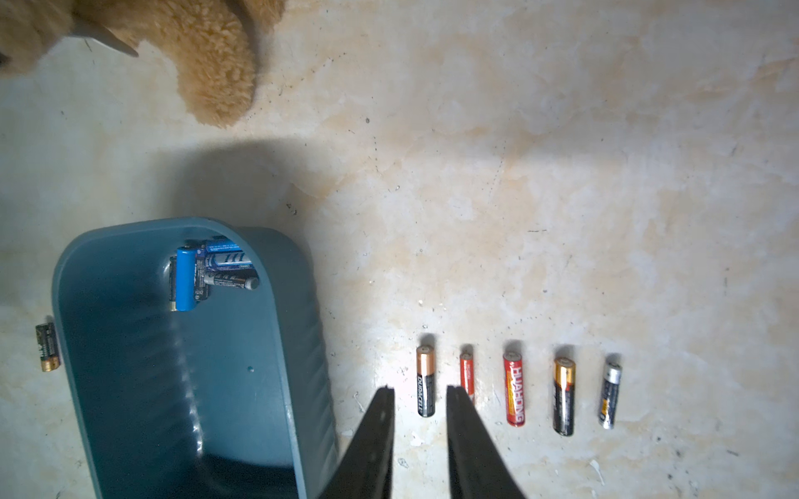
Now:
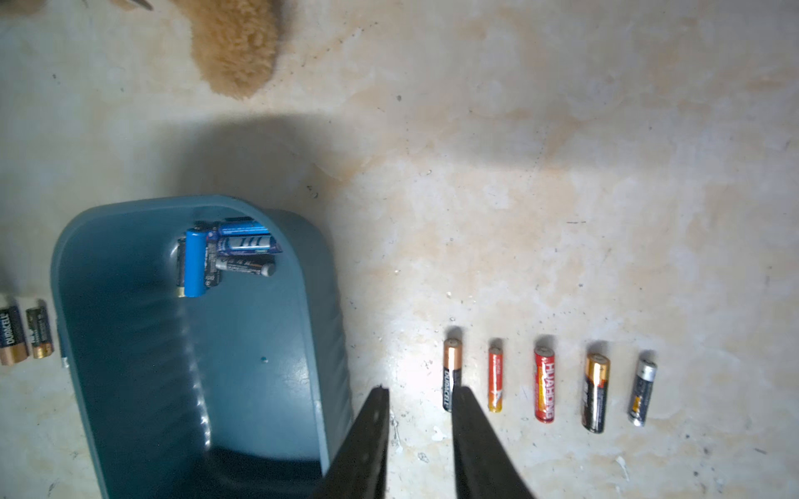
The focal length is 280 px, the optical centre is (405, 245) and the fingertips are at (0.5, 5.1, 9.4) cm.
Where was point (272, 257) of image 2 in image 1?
[254, 271]
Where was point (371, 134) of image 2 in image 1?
[343, 154]
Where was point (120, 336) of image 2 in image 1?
[116, 348]
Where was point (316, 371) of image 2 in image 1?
[287, 382]
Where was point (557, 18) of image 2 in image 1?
[509, 42]
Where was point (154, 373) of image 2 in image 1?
[149, 383]
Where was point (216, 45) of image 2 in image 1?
[198, 81]
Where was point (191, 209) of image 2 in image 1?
[180, 229]
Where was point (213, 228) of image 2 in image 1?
[201, 246]
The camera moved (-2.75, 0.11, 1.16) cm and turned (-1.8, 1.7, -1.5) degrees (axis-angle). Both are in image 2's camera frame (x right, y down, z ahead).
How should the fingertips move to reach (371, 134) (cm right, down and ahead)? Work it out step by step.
In image 1: (343, 154)
Lens distortion: small
Corrected for the turn = (343, 154) rotated by (1.8, -1.7, 1.5) degrees = (336, 142)
Shift in x = 336 - 371 = -35 px
Pixels from centre = 336 - 405 = -69 px
Depth = (focal length * move right - pixels from centre * move ahead) / shift = (280 * (-2.75) - (-69) * 1.16) / (-35) = (-770 - (-80.04)) / (-35) = -689.96 / (-35) = 19.7 cm
Right of the camera ≈ -2.4 cm
Down from the camera ≈ -7.3 cm
Offset = (right, down, depth) - fingertips = (-2.4, -7.3, 19.7) - (0.5, 5.1, 9.4) = (-2.9, -12.4, 10.3) cm
Is that point where the fingertips would close? no
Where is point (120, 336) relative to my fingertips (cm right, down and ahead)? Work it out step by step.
In image 1: (116, 348)
Lens distortion: small
Corrected for the turn = (116, 348) rotated by (1.8, -1.7, 1.5) degrees = (99, 333)
Shift in x = 99 - 120 = -21 px
Pixels from centre = 99 - 405 = -306 px
Depth = (focal length * move right - pixels from centre * move ahead) / shift = (280 * (-2.75) - (-306) * 1.16) / (-21) = (-770 - (-354.96)) / (-21) = -415.04 / (-21) = 19.8 cm
Right of the camera ≈ -20.3 cm
Down from the camera ≈ 6.0 cm
Offset = (right, down, depth) - fingertips = (-20.3, 6.0, 19.8) - (0.5, 5.1, 9.4) = (-20.8, 0.9, 10.4) cm
Is that point where the fingertips would close? no
